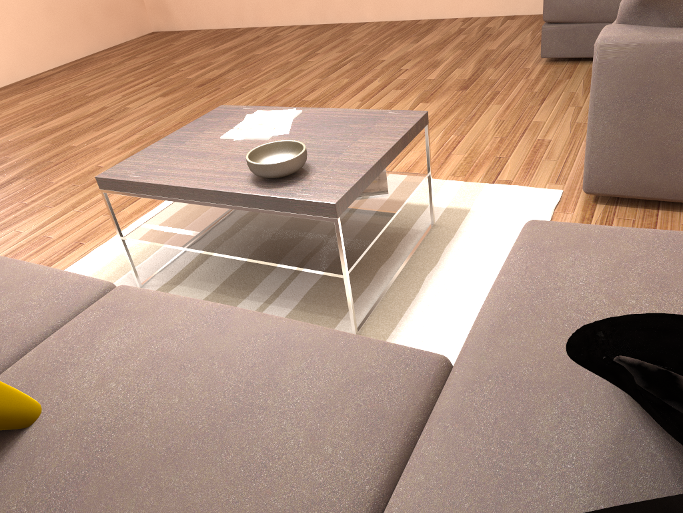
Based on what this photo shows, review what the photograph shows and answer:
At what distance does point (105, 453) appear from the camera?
110cm

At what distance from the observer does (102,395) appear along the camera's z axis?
1.24 meters

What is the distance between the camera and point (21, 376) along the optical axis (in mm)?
1360

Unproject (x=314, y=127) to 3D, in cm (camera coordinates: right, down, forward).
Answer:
(-12, -55, 252)

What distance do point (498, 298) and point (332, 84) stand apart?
4030mm

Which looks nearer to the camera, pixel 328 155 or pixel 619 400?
pixel 619 400

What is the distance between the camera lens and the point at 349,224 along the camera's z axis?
93.1 inches

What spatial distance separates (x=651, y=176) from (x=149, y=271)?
90.3 inches

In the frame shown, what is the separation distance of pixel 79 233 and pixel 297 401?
2540 millimetres

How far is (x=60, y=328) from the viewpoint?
59.7 inches

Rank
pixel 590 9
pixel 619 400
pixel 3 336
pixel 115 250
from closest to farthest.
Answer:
pixel 619 400
pixel 3 336
pixel 115 250
pixel 590 9

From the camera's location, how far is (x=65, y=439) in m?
1.15

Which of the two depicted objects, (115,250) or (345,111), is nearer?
(345,111)

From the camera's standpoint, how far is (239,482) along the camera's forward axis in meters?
1.02

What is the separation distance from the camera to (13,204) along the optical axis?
3.76m

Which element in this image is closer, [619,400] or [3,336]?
[619,400]

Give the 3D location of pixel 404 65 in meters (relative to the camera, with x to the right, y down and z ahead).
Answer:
(0.56, -1.70, 5.27)

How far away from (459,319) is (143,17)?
26.4ft

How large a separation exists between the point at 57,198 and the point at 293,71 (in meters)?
2.70

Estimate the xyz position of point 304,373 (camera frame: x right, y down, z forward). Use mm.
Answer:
(-77, 243, 1227)

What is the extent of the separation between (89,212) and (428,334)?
2.31m

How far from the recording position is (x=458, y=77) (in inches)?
186

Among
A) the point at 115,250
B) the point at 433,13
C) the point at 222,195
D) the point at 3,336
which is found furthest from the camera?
the point at 433,13
